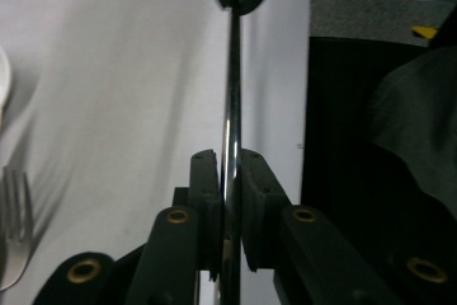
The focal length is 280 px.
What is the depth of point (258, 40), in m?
0.185
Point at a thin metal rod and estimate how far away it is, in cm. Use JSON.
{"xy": [230, 182], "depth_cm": 9.0}
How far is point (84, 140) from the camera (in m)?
0.163
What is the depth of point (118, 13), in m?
0.195
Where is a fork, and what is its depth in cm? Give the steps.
Position in the image: (14, 205)
Endpoints: (9, 287), (16, 171)
Size in the image = √((16 − 9)² + (287 − 171)²) = 116 px
True size ≈ 6.1 cm
Depth = focal length × true size / size in the image = 280 × 6.1 / 116 = 14.7 cm
